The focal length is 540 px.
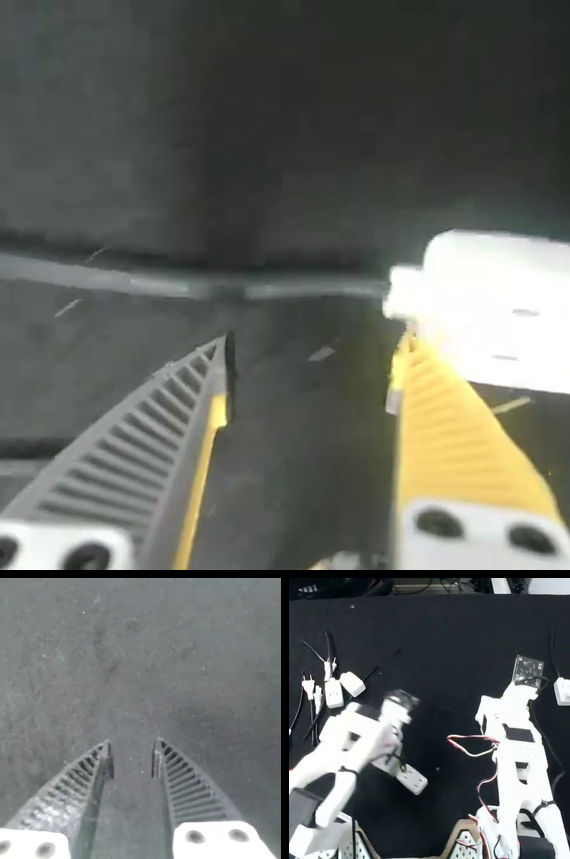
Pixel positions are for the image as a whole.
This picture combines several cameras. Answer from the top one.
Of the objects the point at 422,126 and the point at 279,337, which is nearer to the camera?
the point at 422,126

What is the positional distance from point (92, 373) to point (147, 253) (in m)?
0.040

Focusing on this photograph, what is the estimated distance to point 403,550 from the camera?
7.0 cm

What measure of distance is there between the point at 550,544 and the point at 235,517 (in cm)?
12.3

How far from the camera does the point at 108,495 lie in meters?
0.083

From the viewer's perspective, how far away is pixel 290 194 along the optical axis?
123 millimetres

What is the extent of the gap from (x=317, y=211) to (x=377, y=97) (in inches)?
1.10

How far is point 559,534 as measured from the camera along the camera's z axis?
7.3 cm

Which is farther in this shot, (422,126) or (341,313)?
(341,313)

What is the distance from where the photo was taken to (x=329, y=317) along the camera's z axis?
5.49 inches

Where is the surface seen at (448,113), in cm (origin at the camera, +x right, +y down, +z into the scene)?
(3.5, -3.6, 11.4)

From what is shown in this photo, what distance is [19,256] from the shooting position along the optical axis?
5.07 inches

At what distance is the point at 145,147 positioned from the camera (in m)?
0.117

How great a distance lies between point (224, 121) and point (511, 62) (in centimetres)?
6.0

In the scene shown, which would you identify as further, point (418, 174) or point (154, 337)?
point (154, 337)

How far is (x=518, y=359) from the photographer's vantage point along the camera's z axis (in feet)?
0.415

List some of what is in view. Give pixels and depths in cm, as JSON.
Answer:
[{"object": "outlet block", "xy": [535, 312], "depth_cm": 11.9}]

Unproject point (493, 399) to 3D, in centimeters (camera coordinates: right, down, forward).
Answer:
(5.9, 3.2, 15.3)
